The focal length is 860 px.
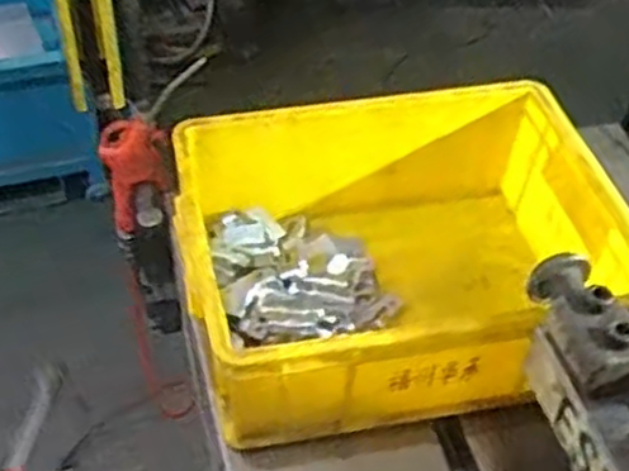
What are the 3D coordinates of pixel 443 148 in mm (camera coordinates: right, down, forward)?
(120, -81, 821)

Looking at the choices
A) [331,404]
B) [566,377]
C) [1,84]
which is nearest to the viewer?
[566,377]

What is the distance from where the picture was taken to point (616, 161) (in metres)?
0.951

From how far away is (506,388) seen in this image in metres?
0.691

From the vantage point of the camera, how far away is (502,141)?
835mm

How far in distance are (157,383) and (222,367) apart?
1.238 meters

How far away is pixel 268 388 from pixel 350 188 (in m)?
0.280

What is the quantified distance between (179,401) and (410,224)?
1.069m

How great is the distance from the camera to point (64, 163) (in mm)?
2093

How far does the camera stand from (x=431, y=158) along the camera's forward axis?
826mm

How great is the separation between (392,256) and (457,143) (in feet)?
0.400

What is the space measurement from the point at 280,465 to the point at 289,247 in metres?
0.204

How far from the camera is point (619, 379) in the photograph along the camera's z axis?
1.862 feet

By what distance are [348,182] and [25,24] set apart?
170.1 cm

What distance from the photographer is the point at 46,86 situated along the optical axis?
199.5 centimetres

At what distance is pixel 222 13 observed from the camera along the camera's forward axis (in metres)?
2.873

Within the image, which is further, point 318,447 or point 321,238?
point 321,238

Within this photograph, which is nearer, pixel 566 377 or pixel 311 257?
pixel 566 377

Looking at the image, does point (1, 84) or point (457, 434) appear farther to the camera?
point (1, 84)

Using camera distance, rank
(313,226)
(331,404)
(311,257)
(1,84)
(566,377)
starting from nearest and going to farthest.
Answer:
(566,377)
(331,404)
(311,257)
(313,226)
(1,84)

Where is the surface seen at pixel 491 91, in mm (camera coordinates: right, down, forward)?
(159, -129, 793)

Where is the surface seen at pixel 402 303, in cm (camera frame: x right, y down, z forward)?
(7.8, 6.1, 77.5)

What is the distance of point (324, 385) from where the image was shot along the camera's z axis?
62.5 cm
